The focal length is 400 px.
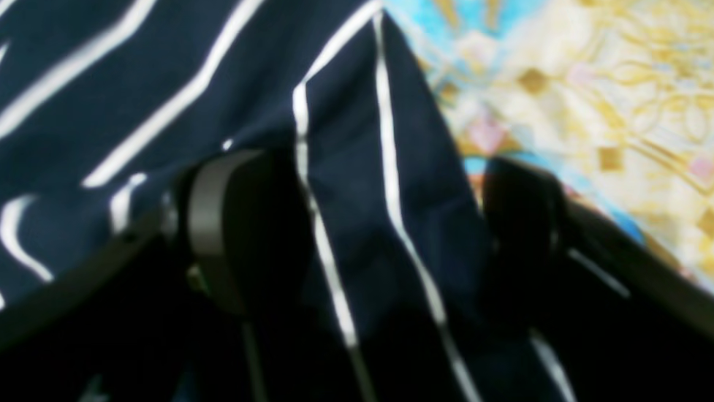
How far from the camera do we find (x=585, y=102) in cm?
12.0

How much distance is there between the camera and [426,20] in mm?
125

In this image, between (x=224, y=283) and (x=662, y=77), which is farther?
(x=662, y=77)

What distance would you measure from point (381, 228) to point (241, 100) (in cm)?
5.1

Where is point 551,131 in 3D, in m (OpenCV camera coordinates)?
(0.059, -0.021, 0.119)

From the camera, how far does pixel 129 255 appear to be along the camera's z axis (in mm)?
73

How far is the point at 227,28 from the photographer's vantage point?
0.117m

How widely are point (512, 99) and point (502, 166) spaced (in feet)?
0.121

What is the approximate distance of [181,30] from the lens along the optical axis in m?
0.118

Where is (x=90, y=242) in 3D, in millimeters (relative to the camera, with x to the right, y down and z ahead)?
(-67, 11, 104)

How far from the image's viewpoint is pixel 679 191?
116 millimetres

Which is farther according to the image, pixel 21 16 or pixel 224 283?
pixel 21 16

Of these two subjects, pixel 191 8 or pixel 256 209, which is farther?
pixel 191 8

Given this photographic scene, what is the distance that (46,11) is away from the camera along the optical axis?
128mm

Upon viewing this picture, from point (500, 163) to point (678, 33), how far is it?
84mm

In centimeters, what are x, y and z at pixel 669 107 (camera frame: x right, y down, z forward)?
(9.6, -2.9, 11.9)

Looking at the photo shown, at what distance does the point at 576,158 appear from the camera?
0.387ft

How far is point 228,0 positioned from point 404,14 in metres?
0.054

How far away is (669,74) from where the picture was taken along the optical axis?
0.395ft

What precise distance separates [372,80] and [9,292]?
0.106 m

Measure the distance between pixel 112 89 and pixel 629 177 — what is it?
0.151 metres
